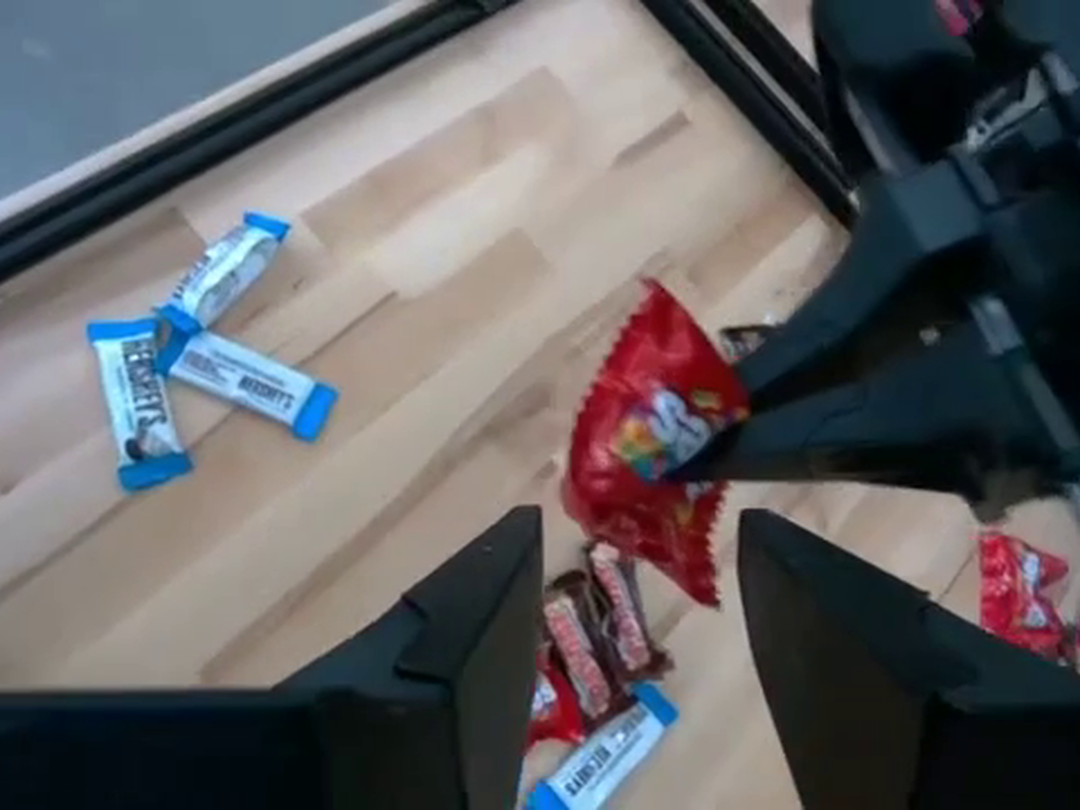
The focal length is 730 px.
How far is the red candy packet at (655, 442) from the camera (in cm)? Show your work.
Actual size ~ 5.9 cm
Endpoints: (639, 556), (675, 303)
Size in pixels = sqrt((675 - 639)**2 + (556 - 303)**2) = 256 px
Distance = focal length * actual size / size in pixels = 730 * 5.9 / 256 = 16.8 cm
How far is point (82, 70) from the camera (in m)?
1.272
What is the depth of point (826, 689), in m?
0.077
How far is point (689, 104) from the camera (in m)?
0.576
